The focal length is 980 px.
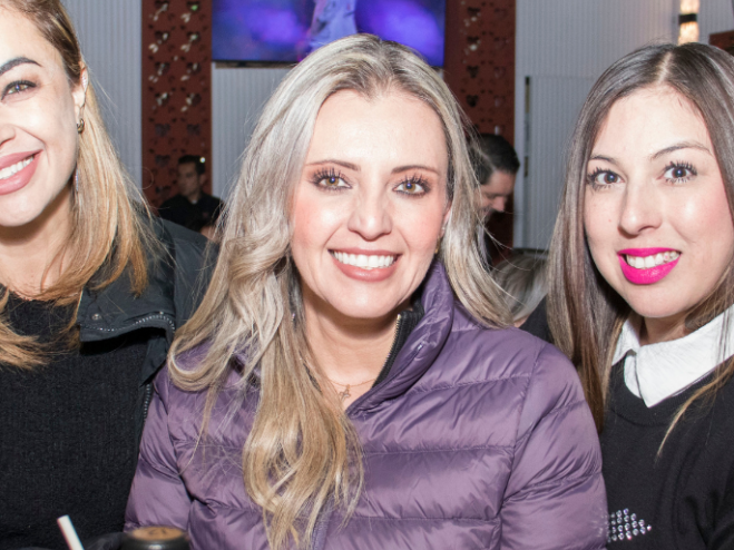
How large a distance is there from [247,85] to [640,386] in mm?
6797

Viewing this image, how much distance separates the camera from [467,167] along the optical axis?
64.6 inches

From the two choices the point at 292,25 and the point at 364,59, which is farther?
the point at 292,25

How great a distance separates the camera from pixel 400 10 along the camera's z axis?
8.18 metres

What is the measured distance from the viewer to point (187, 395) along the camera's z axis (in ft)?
5.05

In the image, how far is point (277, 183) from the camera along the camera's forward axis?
5.04 feet

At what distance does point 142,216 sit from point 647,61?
3.20 ft

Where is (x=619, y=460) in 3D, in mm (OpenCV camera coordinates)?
(400, 294, 1539)

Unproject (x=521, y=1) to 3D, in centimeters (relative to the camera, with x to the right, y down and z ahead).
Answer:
(134, -237, 859)

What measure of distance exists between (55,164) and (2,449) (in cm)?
50

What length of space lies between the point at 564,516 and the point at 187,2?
7.00 meters

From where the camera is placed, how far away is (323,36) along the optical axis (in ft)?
26.2

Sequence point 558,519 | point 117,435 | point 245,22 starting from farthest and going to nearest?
point 245,22 > point 117,435 > point 558,519

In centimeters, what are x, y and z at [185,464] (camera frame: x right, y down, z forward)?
(-28, 29, 148)

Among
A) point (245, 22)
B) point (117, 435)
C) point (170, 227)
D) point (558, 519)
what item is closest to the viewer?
point (558, 519)

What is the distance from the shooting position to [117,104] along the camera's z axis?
7.68 metres

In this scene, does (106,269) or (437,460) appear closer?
(437,460)

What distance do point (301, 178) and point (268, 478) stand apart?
460 mm

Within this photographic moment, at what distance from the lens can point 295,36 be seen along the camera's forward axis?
7.97 meters

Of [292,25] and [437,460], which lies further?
[292,25]

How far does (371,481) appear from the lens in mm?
1405

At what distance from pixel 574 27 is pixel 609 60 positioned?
45 centimetres

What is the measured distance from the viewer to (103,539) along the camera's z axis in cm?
147
